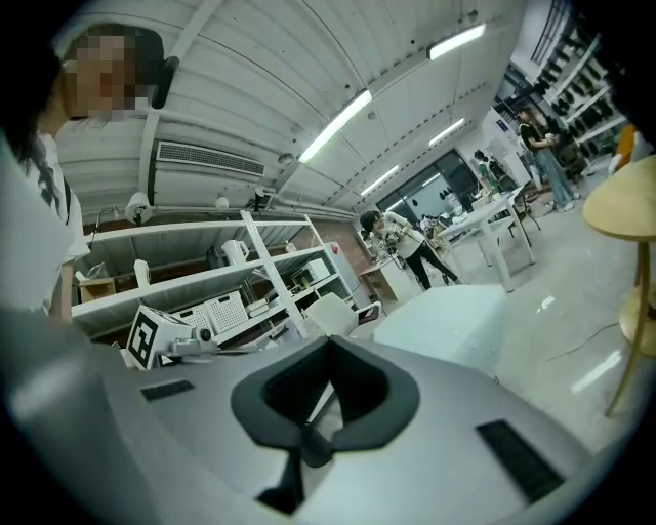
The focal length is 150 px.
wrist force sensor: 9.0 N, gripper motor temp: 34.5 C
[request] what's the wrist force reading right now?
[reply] The wrist force sensor reads 9.0 N.
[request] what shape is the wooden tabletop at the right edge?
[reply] Round
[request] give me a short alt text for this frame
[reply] Fisheye gripper view of a workshop with people and shelves
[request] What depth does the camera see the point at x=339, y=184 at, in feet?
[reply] 12.0
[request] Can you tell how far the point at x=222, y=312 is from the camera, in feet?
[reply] 2.8
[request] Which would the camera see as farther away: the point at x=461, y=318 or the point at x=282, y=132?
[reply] point at x=282, y=132
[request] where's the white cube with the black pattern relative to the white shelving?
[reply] In front of it
